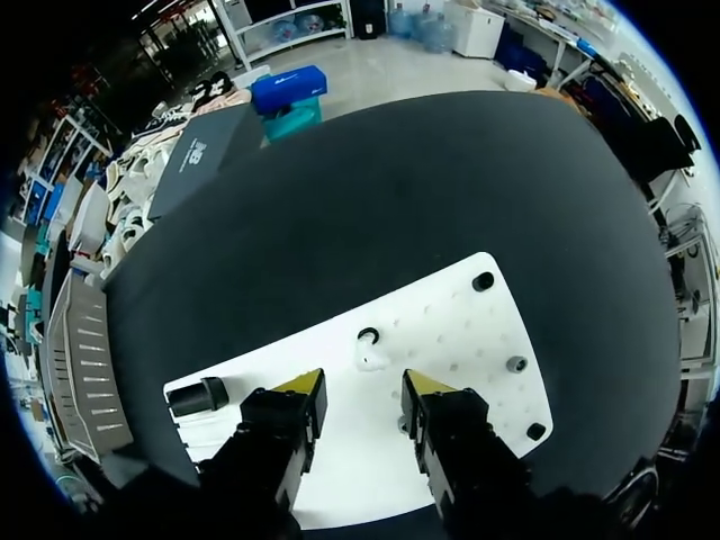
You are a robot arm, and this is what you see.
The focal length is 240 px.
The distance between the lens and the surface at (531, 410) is 12.1 centimeters.
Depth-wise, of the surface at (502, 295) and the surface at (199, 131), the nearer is the surface at (502, 295).
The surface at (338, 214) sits 17.2 centimeters from the camera.
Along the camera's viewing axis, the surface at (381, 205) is 17.1 centimeters out.
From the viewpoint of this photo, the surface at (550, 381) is 13.0 centimeters away.
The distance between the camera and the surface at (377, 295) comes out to 15.6 centimeters.
